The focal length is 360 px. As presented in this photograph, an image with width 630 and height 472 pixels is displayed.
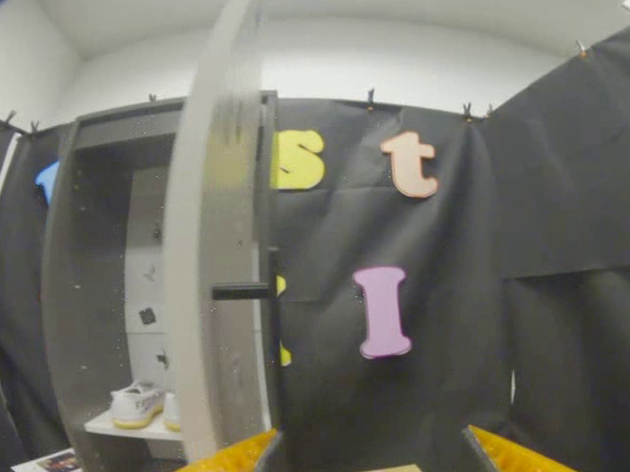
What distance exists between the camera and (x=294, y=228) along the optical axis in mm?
1079

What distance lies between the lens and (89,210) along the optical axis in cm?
60.8

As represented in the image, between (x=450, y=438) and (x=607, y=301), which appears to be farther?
(x=450, y=438)

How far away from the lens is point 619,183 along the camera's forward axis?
61.7cm

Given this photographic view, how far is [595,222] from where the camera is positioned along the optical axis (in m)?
0.70

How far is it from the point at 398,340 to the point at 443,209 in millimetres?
504

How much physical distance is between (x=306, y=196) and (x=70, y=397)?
0.88 meters

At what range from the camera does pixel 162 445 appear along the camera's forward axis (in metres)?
0.65

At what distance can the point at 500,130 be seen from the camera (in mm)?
1086

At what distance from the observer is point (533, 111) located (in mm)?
914

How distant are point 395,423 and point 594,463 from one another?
2.120ft

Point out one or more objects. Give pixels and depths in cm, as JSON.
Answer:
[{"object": "dark handle", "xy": [244, 291], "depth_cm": 17.3}, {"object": "grey shoe cabinet", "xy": [93, 271], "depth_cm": 61.7}, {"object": "white shelf", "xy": [128, 428], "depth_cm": 45.3}]

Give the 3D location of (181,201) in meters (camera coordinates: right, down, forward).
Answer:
(-0.058, -0.019, 0.148)

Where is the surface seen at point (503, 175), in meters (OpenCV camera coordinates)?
(0.615, -0.263, 1.079)

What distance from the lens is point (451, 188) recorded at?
1.13 meters

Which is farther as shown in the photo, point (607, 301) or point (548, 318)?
point (548, 318)

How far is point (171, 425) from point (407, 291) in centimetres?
79.0

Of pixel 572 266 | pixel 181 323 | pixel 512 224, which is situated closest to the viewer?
pixel 181 323
